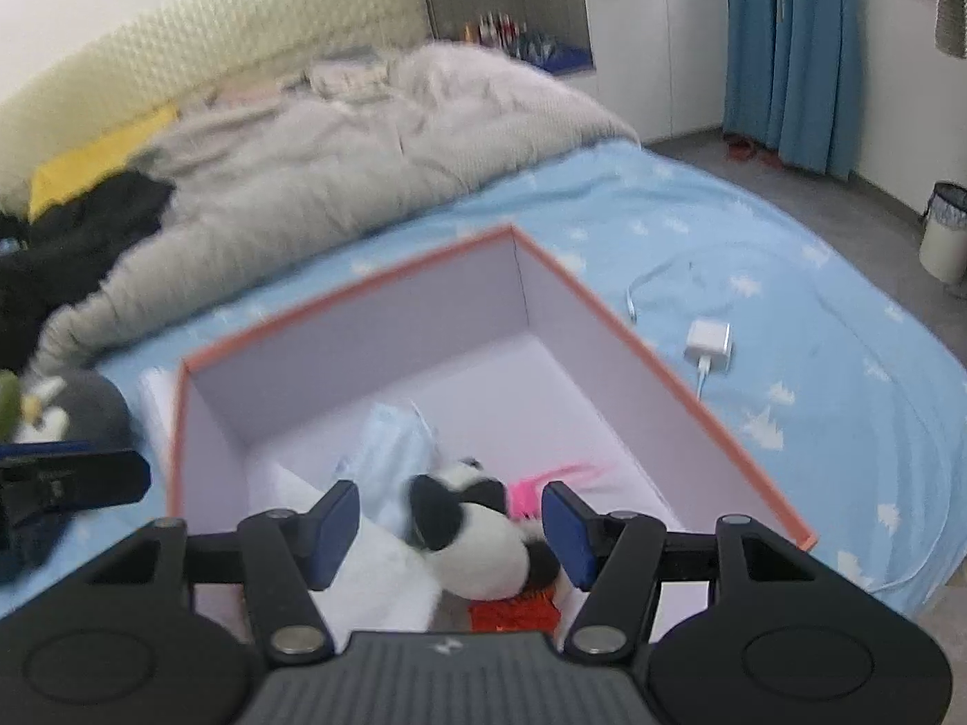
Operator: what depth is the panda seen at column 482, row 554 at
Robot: The depth is 0.247 metres.
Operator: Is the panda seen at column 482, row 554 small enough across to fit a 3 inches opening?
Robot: Yes.
